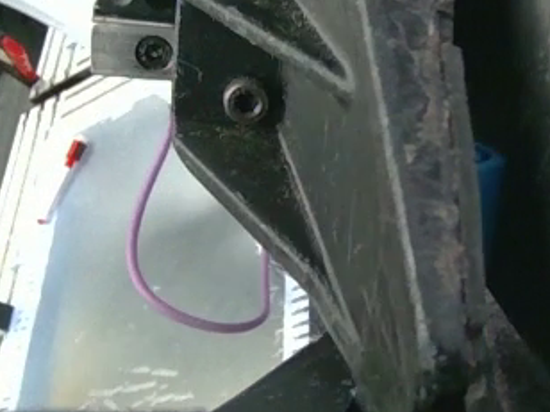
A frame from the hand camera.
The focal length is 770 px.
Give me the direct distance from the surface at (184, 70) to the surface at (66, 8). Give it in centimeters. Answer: 37.8 cm
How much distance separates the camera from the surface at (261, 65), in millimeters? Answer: 117 mm
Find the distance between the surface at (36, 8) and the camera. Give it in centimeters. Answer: 47.1 cm
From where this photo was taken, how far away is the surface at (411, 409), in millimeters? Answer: 71 mm
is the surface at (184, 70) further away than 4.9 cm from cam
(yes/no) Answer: yes
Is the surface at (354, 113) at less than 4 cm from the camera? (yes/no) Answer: no
